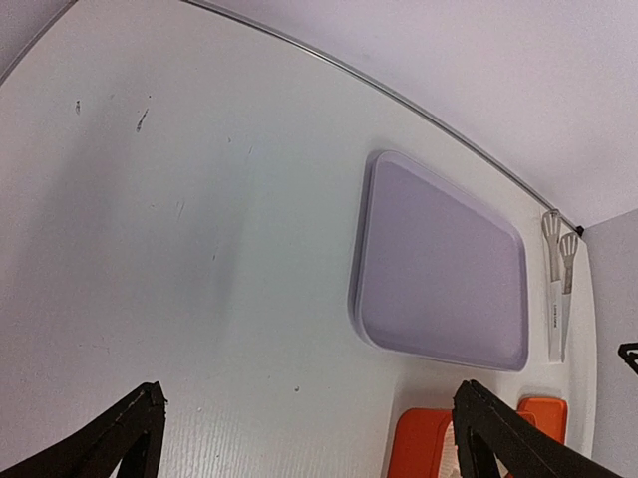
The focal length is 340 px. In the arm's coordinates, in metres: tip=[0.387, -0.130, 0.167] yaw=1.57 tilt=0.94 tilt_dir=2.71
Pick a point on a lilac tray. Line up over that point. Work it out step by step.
Lilac tray: pixel (442, 286)
Spot straight below the gripper: (201, 378)
Error right in the picture: about 0.251 m
Error up in the picture: about 0.093 m
Picture right, in the arm's axes = (cos(yaw), sin(yaw)) = (cos(1.57), sin(1.57)) = (0.001, 1.000)
Picture up, in the arm's axes = (-sin(yaw), cos(yaw)) = (-1.000, 0.001)
Move = error right * picture right + error up * picture up = 0.251 * (0.001, 1.000) + 0.093 * (-1.000, 0.001) = (-0.093, 0.251) m
New position = tip + move = (0.387, -0.130) + (-0.093, 0.251) = (0.294, 0.121) m
Length of the move = sqrt((-0.093)^2 + 0.251^2) = 0.268 m
Lined up before moving (within 0.02 m)? 0.268 >= 0.02, so no
